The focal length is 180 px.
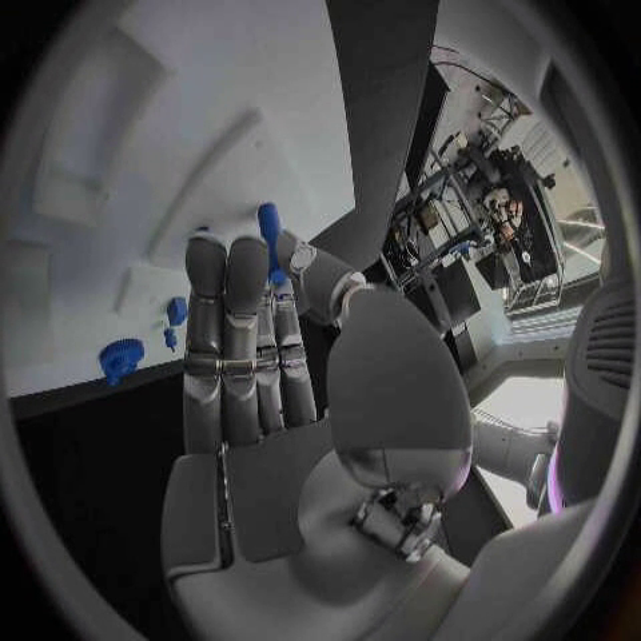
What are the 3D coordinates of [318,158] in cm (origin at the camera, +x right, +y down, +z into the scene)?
(0.2, -10.1, 11.9)

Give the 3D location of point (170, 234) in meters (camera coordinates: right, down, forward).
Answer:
(-0.101, -0.047, 0.094)

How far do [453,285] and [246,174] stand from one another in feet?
4.119

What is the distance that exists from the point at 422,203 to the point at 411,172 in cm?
25.4

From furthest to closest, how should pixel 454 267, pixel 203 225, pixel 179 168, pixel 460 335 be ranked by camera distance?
pixel 460 335 → pixel 454 267 → pixel 203 225 → pixel 179 168

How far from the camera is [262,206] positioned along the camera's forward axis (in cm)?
12.4

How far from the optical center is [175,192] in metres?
0.076

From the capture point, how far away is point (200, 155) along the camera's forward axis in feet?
0.227

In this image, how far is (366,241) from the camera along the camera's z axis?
362 millimetres

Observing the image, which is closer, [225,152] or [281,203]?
[225,152]

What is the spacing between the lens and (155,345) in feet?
0.639

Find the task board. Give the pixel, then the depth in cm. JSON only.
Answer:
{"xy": [174, 175], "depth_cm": 6.8}

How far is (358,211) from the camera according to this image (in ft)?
0.771

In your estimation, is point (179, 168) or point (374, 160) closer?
point (179, 168)

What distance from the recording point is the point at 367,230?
0.312 m

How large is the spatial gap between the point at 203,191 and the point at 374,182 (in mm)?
189

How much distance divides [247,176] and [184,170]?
4.1 centimetres

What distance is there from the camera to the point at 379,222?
1.011 ft
